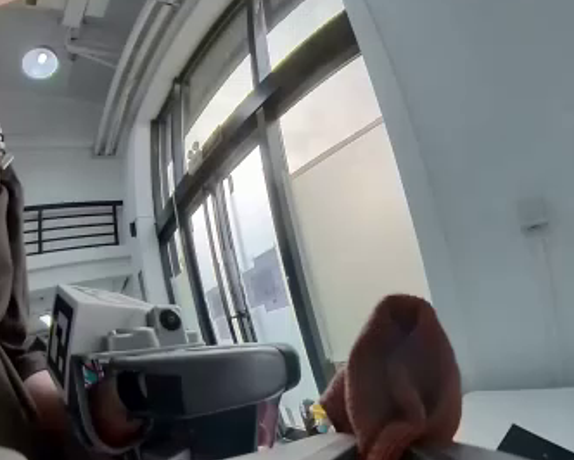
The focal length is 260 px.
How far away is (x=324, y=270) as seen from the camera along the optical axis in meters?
1.511

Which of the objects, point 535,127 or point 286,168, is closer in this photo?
point 535,127

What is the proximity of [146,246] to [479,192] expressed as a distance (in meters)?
3.847

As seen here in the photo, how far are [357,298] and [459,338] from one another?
27.56 inches

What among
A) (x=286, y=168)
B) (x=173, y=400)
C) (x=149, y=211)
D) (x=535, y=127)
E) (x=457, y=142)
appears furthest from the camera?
(x=149, y=211)

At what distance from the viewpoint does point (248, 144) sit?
6.948ft

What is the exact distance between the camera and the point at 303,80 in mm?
1680

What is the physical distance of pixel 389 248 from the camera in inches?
46.30

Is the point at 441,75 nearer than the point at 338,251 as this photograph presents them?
Yes

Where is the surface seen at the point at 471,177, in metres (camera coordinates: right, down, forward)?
(0.524, -0.189, 0.670)

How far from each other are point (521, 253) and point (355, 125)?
110.1 centimetres

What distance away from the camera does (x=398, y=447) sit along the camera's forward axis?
6.5cm

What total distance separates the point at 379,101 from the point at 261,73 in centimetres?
132.8

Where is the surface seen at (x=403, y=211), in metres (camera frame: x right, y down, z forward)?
(0.517, -0.102, 1.133)

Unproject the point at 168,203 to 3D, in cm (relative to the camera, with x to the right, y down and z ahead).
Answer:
(-142.1, -35.5, 332.0)

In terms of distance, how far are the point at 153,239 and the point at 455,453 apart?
4102 millimetres

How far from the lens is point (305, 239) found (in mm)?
1647

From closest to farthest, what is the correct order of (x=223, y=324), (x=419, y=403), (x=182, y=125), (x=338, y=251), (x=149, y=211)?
(x=419, y=403), (x=338, y=251), (x=223, y=324), (x=182, y=125), (x=149, y=211)

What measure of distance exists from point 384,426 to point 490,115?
902mm

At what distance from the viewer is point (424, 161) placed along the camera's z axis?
789 millimetres

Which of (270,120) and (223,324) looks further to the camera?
(223,324)

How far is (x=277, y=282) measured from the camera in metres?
1.788

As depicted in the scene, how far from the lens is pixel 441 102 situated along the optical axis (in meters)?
0.759
